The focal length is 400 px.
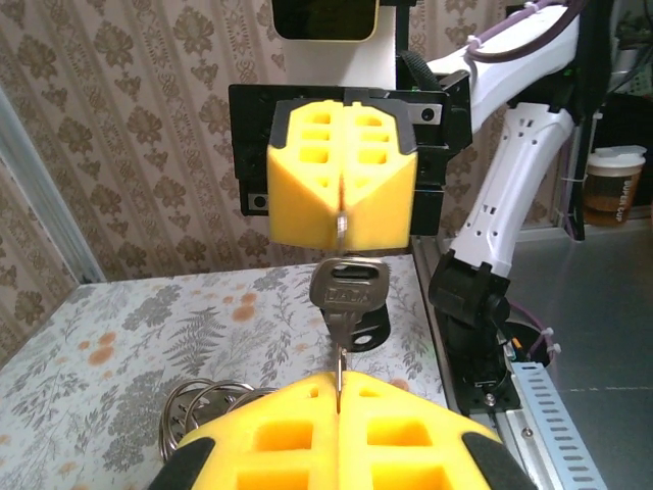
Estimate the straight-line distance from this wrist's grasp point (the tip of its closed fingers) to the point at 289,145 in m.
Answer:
0.080

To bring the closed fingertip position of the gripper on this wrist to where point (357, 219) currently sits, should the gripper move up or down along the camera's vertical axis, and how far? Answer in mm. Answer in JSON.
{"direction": "up", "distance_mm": 42}

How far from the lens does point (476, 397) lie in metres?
0.478

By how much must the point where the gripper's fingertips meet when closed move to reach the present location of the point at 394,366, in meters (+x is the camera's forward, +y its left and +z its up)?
(0.451, -0.086, -0.132)

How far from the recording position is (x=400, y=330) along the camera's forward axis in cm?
60.1

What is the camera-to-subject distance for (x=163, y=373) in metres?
0.597

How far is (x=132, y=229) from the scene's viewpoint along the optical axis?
0.851m

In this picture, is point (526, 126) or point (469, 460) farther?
point (526, 126)

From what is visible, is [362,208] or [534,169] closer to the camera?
[362,208]

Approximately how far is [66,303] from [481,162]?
855 mm

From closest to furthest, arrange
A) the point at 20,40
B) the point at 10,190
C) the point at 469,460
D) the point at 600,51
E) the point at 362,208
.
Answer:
1. the point at 469,460
2. the point at 362,208
3. the point at 600,51
4. the point at 20,40
5. the point at 10,190

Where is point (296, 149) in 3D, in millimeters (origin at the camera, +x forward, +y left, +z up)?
(131, 11, 32)

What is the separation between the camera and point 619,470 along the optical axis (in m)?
0.396

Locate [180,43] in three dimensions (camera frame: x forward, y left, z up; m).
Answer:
(0.650, 0.248, 0.334)

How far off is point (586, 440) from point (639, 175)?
0.511m

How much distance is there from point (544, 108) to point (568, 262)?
1.205ft

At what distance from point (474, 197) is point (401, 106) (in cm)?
65.9

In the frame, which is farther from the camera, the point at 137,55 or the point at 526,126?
the point at 137,55

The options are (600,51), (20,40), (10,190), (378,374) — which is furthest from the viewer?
(10,190)

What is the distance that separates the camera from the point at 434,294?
1.582 ft

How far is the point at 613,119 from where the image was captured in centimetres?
69.2

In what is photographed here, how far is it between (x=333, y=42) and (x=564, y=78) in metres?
0.342

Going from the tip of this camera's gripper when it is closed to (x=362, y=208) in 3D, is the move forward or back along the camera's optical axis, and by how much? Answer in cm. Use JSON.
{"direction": "forward", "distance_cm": 2.3}

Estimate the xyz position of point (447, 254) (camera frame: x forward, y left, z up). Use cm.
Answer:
(47.8, -14.1, -1.1)

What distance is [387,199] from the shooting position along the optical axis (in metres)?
0.124

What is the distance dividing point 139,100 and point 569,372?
2.609 ft

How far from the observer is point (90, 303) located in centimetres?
78.2
